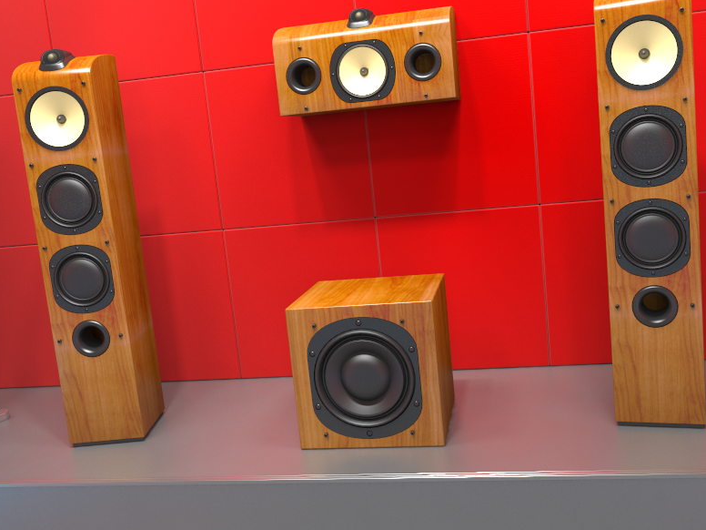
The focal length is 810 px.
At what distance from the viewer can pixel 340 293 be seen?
208 cm

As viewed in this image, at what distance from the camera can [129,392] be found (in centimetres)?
217

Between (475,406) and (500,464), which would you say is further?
(475,406)

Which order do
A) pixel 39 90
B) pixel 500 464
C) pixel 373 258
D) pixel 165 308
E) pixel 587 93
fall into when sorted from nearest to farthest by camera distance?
pixel 500 464
pixel 39 90
pixel 587 93
pixel 373 258
pixel 165 308

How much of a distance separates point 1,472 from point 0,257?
95 centimetres

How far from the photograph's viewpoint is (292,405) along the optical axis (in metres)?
2.36

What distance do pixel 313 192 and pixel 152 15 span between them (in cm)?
75

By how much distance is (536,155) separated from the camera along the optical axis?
2.38 metres

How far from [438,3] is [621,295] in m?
1.03

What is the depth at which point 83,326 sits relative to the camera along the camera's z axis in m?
2.14

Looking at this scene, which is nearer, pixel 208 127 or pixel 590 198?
pixel 590 198

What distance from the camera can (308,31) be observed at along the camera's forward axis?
87.8 inches

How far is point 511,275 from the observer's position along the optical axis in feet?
8.04

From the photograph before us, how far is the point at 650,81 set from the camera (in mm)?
1791

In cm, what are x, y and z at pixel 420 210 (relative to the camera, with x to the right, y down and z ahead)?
(21, -17, 247)

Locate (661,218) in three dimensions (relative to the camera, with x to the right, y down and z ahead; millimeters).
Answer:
(703, -107, 1832)

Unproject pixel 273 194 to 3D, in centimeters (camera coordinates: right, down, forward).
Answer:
(-25, -22, 255)

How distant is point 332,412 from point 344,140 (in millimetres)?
898

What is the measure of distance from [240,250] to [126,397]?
25.2 inches

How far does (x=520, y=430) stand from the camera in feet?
6.54

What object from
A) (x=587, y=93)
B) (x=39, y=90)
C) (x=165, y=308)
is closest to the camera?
(x=39, y=90)

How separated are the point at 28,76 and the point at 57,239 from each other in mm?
418
